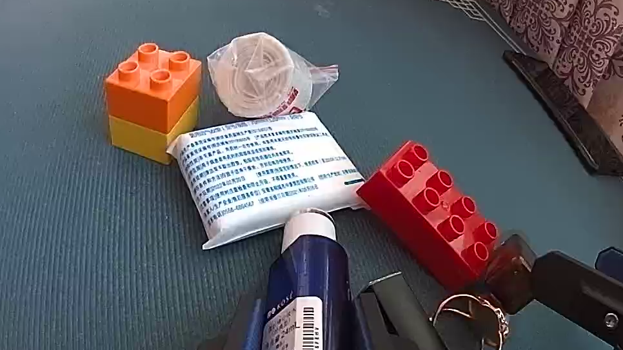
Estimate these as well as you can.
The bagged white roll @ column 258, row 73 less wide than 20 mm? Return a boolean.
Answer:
false
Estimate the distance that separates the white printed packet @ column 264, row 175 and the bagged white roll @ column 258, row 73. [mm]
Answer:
approximately 45 mm
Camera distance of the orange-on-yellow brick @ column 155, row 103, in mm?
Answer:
approximately 146 mm
